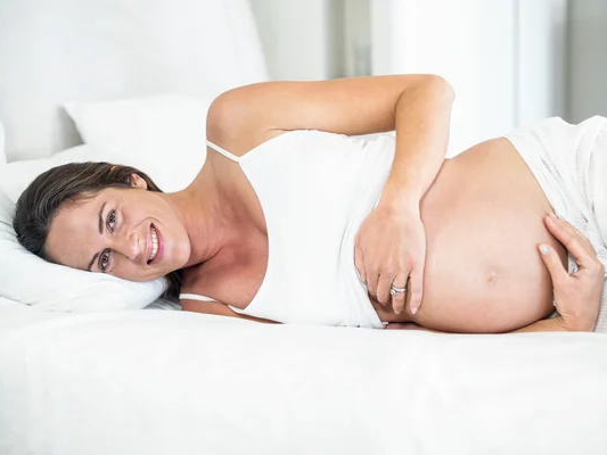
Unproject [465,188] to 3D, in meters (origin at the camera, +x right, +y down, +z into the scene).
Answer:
(0.26, -0.06, 1.18)

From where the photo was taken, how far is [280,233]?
1214mm

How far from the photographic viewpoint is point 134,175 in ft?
4.66

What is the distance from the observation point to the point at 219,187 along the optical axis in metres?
1.40

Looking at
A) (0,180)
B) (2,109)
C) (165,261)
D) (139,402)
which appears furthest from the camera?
(2,109)

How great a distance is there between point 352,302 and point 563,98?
2441 millimetres

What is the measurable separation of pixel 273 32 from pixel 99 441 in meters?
1.94

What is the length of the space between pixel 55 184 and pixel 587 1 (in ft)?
8.56

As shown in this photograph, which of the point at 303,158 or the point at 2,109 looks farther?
the point at 2,109

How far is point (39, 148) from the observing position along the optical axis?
1.94 metres

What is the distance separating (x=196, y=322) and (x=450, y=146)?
185 cm

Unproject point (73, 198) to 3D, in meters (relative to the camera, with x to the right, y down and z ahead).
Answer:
(-0.41, -0.05, 1.30)

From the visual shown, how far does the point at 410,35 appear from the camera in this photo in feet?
8.77

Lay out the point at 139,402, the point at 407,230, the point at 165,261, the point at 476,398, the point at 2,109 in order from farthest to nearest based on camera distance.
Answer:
the point at 2,109, the point at 165,261, the point at 407,230, the point at 139,402, the point at 476,398

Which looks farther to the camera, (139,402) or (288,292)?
(288,292)

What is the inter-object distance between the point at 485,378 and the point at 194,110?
1512mm

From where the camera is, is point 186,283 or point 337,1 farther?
point 337,1

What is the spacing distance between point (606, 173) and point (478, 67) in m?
1.93

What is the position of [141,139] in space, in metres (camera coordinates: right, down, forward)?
(-0.43, -0.23, 1.95)

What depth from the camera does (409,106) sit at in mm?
1251

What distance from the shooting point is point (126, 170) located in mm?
1431

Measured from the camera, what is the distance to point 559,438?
65 cm

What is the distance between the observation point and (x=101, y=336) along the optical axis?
1.00 metres
